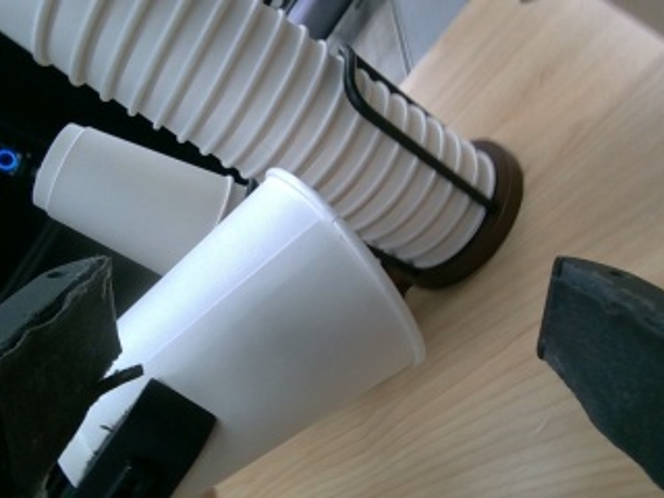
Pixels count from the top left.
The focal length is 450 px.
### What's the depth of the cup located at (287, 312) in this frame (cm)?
The cup located at (287, 312) lies at roughly 13.1 cm from the camera.

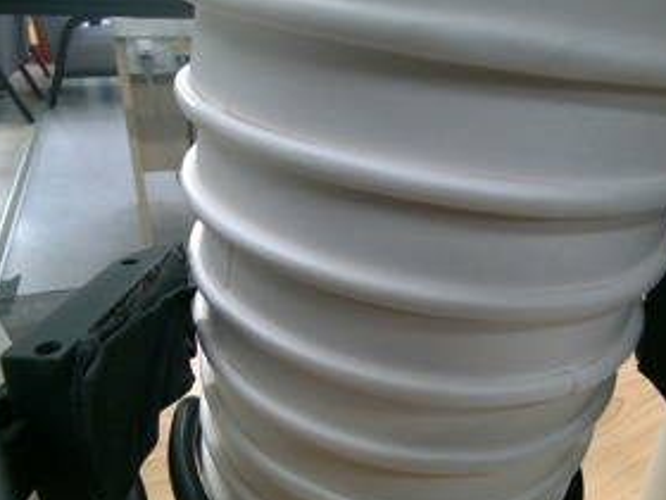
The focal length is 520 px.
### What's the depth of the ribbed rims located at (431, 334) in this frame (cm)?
The ribbed rims located at (431, 334) lies at roughly 5.7 cm from the camera.

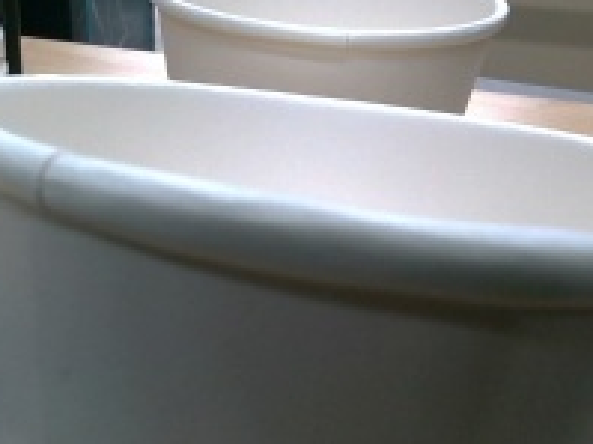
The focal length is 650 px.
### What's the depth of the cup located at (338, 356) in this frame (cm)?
The cup located at (338, 356) lies at roughly 4.7 cm from the camera.

